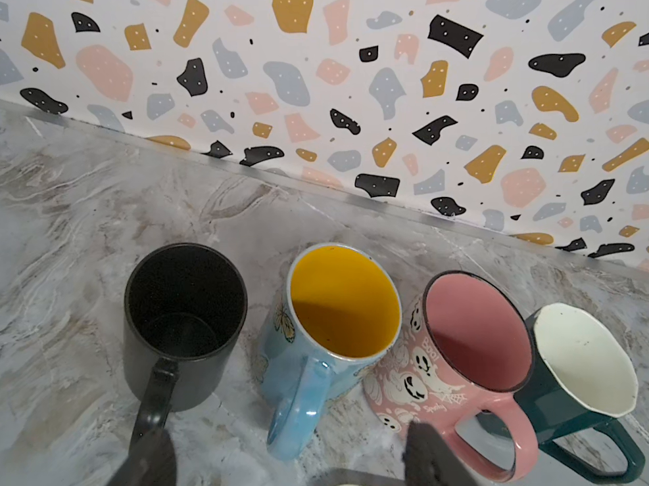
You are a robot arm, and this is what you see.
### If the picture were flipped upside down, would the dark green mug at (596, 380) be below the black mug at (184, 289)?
no

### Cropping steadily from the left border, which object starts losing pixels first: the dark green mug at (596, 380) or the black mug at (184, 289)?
the black mug

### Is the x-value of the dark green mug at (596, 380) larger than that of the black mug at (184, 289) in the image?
yes

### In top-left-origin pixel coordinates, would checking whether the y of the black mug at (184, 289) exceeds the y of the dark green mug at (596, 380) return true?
no

